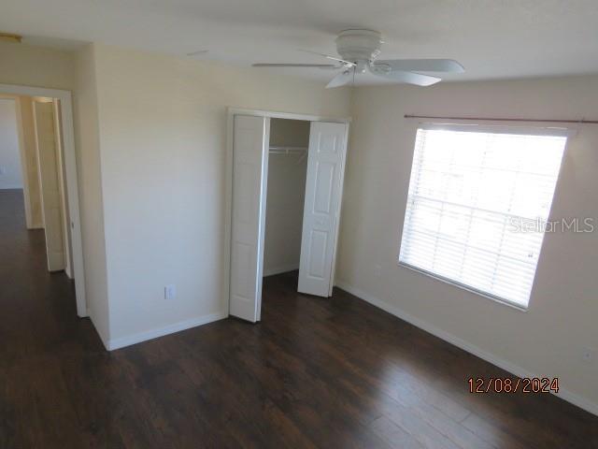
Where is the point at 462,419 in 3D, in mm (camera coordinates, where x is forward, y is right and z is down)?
(2797, 1216, 1444)

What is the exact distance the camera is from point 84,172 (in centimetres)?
333

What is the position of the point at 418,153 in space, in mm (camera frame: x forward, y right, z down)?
(3930, 1241, -735)

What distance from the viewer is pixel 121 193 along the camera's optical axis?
3059 millimetres

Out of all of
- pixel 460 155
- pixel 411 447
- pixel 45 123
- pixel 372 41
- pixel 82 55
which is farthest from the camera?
pixel 45 123

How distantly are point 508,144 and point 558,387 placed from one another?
2066 millimetres

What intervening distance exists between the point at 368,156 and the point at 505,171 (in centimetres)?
151

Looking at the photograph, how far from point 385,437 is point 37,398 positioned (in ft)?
8.11

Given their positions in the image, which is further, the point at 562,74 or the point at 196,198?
the point at 196,198

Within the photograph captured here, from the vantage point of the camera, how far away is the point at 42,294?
168 inches

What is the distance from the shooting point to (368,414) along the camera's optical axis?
2.77 meters

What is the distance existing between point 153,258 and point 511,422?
10.4 feet

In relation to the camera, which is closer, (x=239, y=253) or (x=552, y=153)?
(x=552, y=153)

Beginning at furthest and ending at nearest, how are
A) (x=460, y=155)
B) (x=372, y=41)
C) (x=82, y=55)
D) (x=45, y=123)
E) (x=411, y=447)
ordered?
(x=45, y=123)
(x=460, y=155)
(x=82, y=55)
(x=411, y=447)
(x=372, y=41)

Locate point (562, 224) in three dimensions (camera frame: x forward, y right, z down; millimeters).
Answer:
(3000, 2099, 4)

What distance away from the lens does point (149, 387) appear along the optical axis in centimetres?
290

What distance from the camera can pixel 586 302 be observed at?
2.93 metres

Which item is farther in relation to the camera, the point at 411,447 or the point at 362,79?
the point at 362,79

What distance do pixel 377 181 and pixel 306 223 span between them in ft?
3.16

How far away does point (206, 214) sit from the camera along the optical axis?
3613 millimetres

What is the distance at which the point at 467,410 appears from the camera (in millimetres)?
2895

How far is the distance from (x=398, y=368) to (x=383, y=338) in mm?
496

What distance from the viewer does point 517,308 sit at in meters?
3.31
